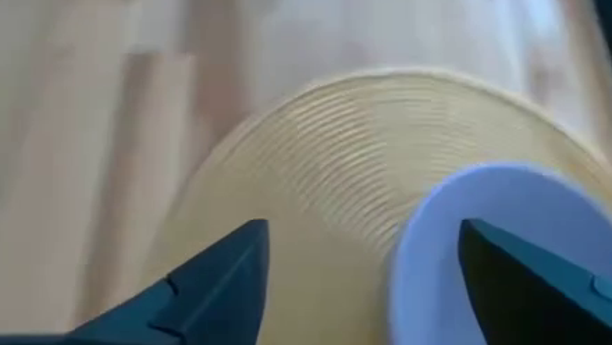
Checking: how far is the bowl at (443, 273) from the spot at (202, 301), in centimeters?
about 21.4 centimeters

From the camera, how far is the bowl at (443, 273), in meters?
about 0.256 meters

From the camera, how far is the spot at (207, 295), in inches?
about 2.7 inches

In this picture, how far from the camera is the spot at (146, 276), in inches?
about 9.9 inches

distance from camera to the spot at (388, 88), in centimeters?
about 32.6 centimeters

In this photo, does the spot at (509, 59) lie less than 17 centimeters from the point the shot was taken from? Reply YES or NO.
NO

